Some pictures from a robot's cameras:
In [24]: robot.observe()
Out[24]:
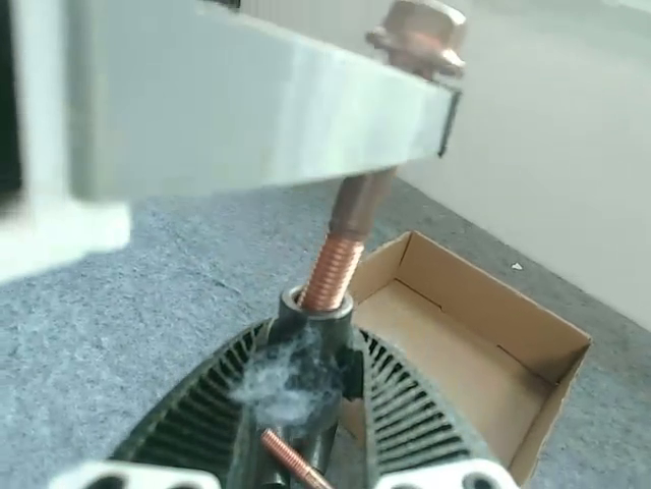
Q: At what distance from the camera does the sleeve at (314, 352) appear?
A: 10.8 cm
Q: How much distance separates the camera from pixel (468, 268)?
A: 35.5 cm
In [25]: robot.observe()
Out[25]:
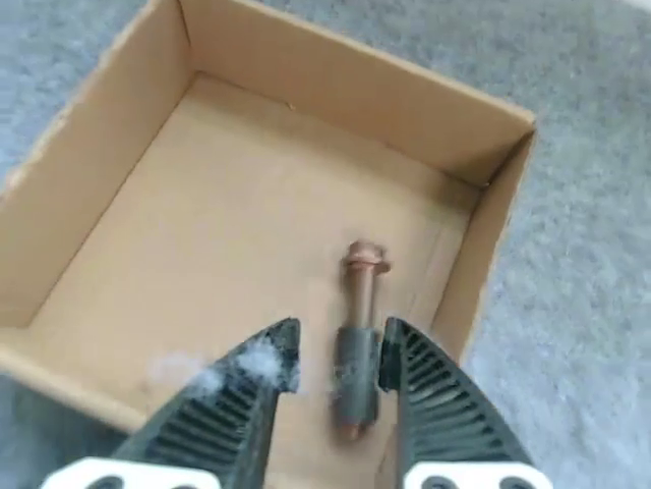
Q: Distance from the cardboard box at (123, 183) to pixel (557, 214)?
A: 19.8 cm
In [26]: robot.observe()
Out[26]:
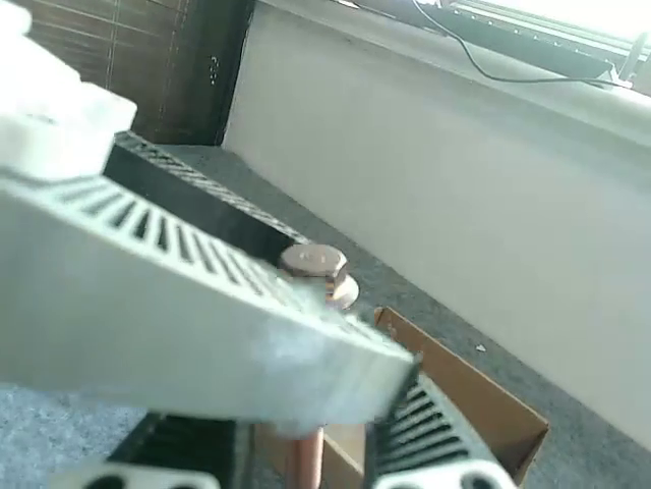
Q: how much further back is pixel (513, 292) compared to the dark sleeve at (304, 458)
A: 36.4 cm
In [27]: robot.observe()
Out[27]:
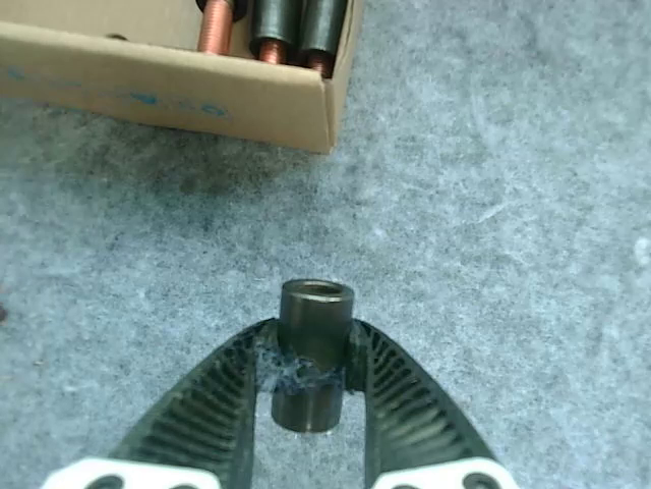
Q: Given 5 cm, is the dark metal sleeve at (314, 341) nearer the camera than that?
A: No
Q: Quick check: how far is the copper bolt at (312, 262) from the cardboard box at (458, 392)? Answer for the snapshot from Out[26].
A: 30.2 cm
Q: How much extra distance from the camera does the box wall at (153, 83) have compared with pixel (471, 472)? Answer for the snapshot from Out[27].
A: 6.5 cm
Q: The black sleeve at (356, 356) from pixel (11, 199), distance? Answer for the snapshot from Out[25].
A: 13.0 cm
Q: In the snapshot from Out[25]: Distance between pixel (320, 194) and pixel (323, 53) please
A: 5.9 cm
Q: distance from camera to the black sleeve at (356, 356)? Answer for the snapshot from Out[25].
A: 17.8 cm
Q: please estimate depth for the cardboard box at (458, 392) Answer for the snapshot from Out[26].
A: 36.4 cm
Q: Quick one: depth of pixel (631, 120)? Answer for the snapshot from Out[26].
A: 37.7 cm
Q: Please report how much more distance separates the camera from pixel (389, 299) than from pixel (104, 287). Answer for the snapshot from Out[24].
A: 5.1 cm
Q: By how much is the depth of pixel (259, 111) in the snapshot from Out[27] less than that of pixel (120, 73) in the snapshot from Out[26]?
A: 52.8 cm
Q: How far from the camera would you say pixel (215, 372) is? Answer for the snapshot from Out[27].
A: 9.9 cm
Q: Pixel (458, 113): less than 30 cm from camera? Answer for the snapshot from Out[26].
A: No
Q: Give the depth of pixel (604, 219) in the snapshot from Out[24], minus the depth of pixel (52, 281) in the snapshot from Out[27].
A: 26.0 cm
